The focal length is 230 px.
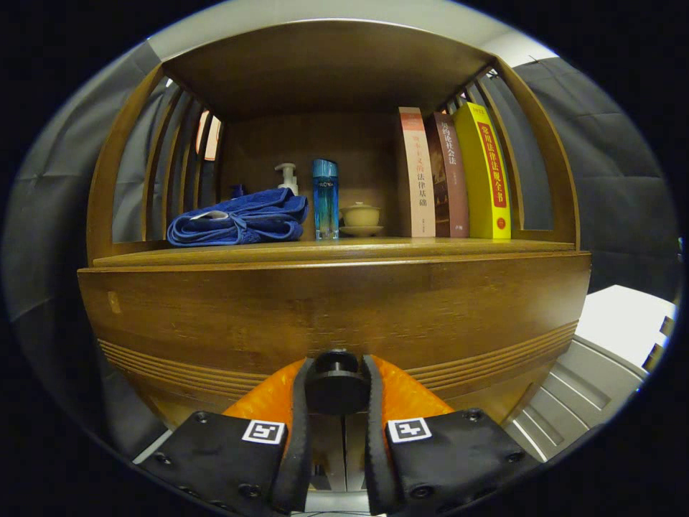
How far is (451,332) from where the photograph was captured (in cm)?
16.0

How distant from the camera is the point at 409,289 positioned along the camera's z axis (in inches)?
6.13

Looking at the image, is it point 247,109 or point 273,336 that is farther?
point 247,109

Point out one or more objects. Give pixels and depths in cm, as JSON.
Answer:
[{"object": "countertop", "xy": [373, 248], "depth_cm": 15.7}, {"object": "towel", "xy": [238, 218], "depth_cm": 25.5}, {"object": "drawer", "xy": [330, 309], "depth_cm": 15.2}]

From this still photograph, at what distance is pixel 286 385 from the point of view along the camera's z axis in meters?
0.110

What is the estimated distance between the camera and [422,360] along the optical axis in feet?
0.522

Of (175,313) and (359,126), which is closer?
(175,313)

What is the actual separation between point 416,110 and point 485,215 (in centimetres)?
25.0

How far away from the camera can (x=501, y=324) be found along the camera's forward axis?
16.3 centimetres

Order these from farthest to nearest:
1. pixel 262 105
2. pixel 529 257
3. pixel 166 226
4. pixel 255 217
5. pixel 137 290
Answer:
pixel 262 105
pixel 166 226
pixel 255 217
pixel 529 257
pixel 137 290

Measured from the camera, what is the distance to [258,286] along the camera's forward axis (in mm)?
148

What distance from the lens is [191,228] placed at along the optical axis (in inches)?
10.41

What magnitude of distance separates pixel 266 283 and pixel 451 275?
0.425 ft

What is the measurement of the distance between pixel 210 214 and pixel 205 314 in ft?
0.574

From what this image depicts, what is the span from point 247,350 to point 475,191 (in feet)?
1.285

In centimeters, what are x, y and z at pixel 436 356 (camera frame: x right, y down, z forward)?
(7.3, 8.7, 16.0)

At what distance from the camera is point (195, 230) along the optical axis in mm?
265

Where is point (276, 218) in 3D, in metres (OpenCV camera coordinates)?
(-0.082, -0.056, 0.274)
